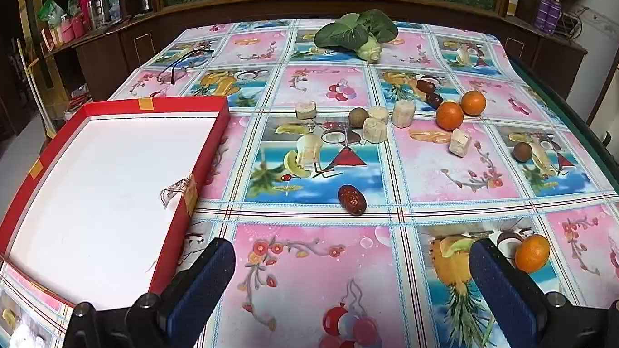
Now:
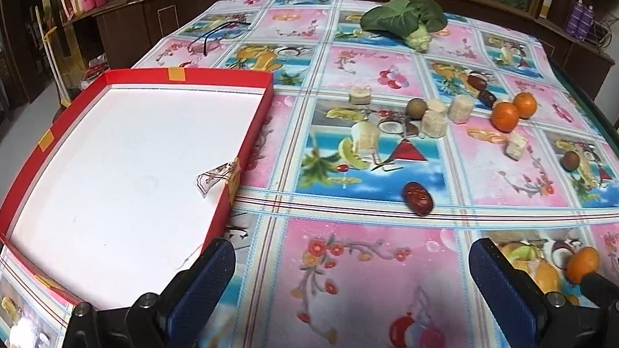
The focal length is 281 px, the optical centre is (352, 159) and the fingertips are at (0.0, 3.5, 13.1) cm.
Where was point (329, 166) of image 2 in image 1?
[274, 177]
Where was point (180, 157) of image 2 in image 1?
[147, 177]
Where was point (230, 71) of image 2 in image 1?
[192, 98]
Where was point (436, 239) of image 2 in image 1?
[370, 236]
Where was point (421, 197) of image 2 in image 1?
[352, 198]
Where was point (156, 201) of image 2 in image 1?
[128, 216]
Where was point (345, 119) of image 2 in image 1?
[292, 134]
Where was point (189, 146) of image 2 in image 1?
[155, 168]
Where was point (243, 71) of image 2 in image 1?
[204, 97]
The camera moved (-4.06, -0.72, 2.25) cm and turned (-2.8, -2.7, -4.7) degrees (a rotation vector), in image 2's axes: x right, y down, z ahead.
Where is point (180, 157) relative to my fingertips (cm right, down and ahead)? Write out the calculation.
Same point in image 1: (147, 177)
Lens distortion: too large to triangulate
Depth ~ 20.8 cm
Right of the camera ~ -14.8 cm
Down from the camera ~ -0.1 cm
Offset = (right, down, depth) - fingertips = (-14.8, -0.1, 20.8) - (0.0, 3.5, 13.1) = (-14.8, -3.6, 7.7) cm
Is that point where the fingertips would close? no
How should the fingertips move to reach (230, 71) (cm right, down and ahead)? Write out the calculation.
Same point in image 1: (192, 98)
Lens distortion: too large to triangulate
Depth ~ 26.8 cm
Right of the camera ~ -13.0 cm
Down from the camera ~ -9.3 cm
Offset = (right, down, depth) - fingertips = (-13.0, -9.3, 26.8) - (0.0, 3.5, 13.1) = (-13.0, -12.8, 13.7) cm
Is that point where the fingertips would close? no
